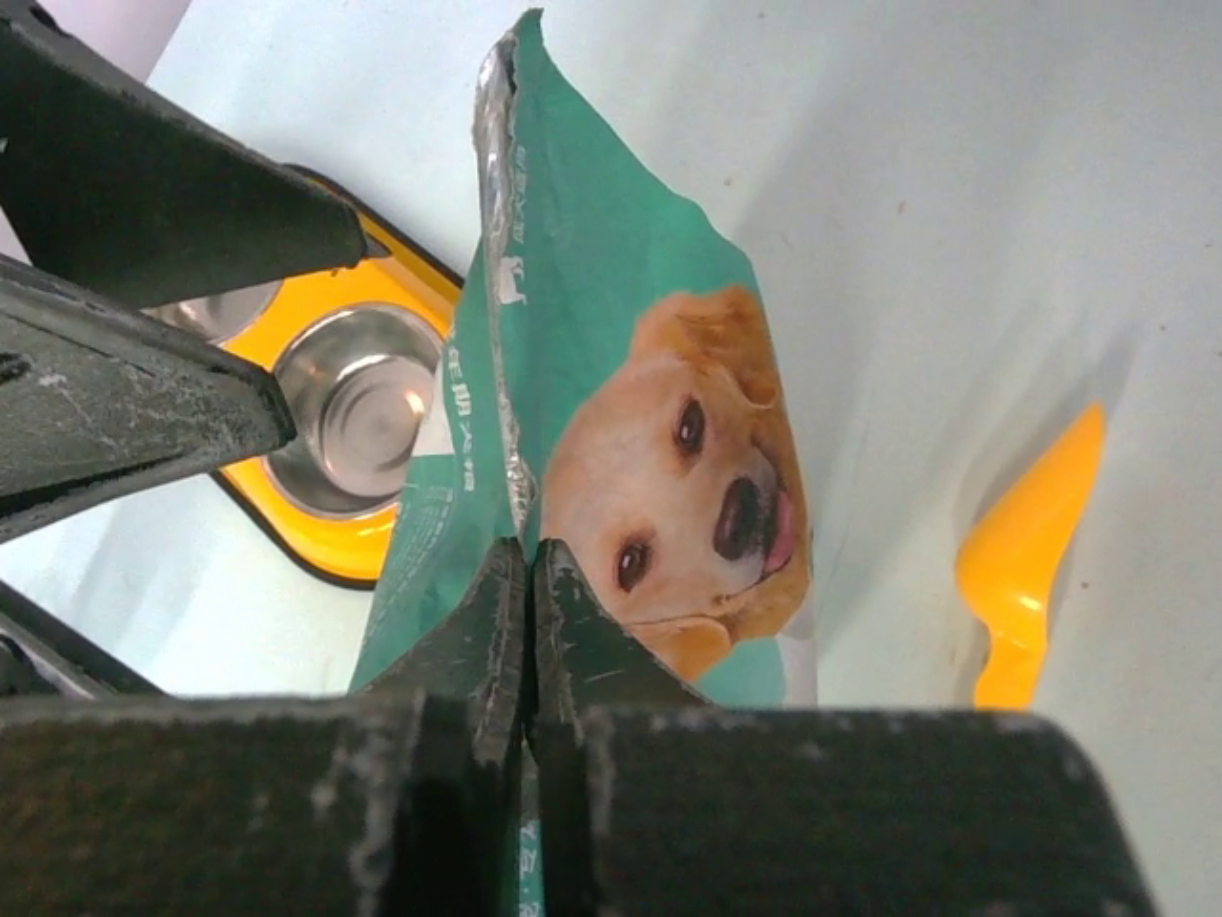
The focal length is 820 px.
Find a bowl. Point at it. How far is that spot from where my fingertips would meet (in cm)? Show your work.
Where the fingertips would meet: at (532, 556), depth ~ 14.9 cm
Bowl: at (358, 363), depth ~ 54.1 cm
Ahead = object depth - fingertip depth = 54.1 - 14.9 = 39.2 cm
Right of the fingertips ~ -11.6 cm
Down from the fingertips ~ -8.2 cm
Total distance = sqrt(ahead**2 + right**2 + down**2) = sqrt(39.2**2 + (-11.6)**2 + (-8.2)**2) = 41.7 cm
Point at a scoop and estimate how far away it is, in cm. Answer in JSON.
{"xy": [1014, 545], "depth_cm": 37.7}
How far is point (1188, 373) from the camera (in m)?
0.420
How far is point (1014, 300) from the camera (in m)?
0.455
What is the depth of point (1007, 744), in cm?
3.4
